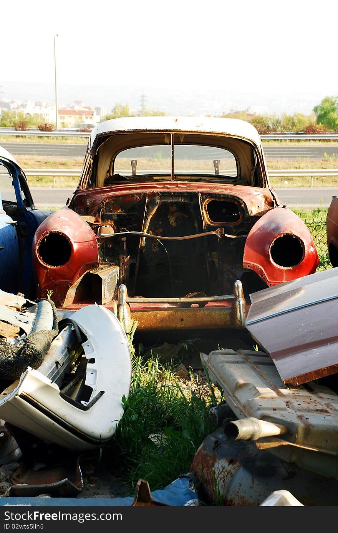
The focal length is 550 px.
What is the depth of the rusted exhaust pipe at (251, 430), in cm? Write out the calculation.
Opposite edges: (224, 428), (287, 430)
Actual size ≈ 20.2 cm
Size in the image = √((287 − 224)² + (430 − 428)²) = 63 px
Distance from the camera = focal length × actual size ÷ size in the image = 550 × 20.2 ÷ 63 = 176.3 cm
